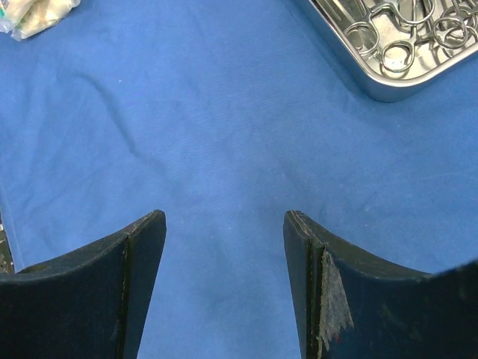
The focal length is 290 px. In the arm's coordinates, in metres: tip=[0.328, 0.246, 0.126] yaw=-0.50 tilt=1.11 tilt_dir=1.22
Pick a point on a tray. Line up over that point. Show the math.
Tray: at (435, 31)
Spot straight below the gripper: (261, 227)
Gap right in the image: about 0.146 m
Gap up in the image: about 0.150 m
Image right, in the arm's axes = (cos(yaw), sin(yaw)) = (cos(-0.50), sin(-0.50)) = (0.878, -0.479)
Image up, in the arm's axes = (-sin(yaw), cos(yaw)) = (0.479, 0.878)
Move = gap right * image right + gap up * image up = 0.146 * (0.878, -0.479) + 0.150 * (0.479, 0.878) = (0.200, 0.062) m
Target = tip + move = (0.328, 0.246) + (0.200, 0.062) = (0.528, 0.308) m
Distance to move = sqrt(0.200^2 + 0.062^2) = 0.209 m
Lined up before moving (within 0.02 m)? 0.209 >= 0.02, so no
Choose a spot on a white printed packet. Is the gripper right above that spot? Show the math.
White printed packet: at (45, 14)
Spot straight below the gripper: (261, 227)
Gap right in the image: about -0.246 m
Gap up in the image: about 0.248 m
Image right, in the arm's axes = (cos(yaw), sin(yaw)) = (cos(-0.50), sin(-0.50)) = (0.878, -0.479)
Image up, in the arm's axes = (-sin(yaw), cos(yaw)) = (0.479, 0.878)
Move = gap right * image right + gap up * image up = -0.246 * (0.878, -0.479) + 0.248 * (0.479, 0.878) = (-0.097, 0.336) m
Target = tip + move = (0.328, 0.246) + (-0.097, 0.336) = (0.231, 0.582) m
Distance to move = sqrt((-0.097)^2 + 0.336^2) = 0.350 m
Lined up (within 0.02 m)? 0.350 >= 0.02, so no
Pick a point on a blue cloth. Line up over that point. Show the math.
Blue cloth: at (203, 111)
Spot straight below the gripper: (261, 227)
Gap right in the image: about -0.052 m
Gap up in the image: about 0.108 m
Image right, in the arm's axes = (cos(yaw), sin(yaw)) = (cos(-0.50), sin(-0.50)) = (0.878, -0.479)
Image up, in the arm's axes = (-sin(yaw), cos(yaw)) = (0.479, 0.878)
Move = gap right * image right + gap up * image up = -0.052 * (0.878, -0.479) + 0.108 * (0.479, 0.878) = (0.006, 0.120) m
Target = tip + move = (0.328, 0.246) + (0.006, 0.120) = (0.334, 0.366) m
Distance to move = sqrt(0.006^2 + 0.120^2) = 0.120 m
Lined up before moving (within 0.02 m)? 0.120 >= 0.02, so no
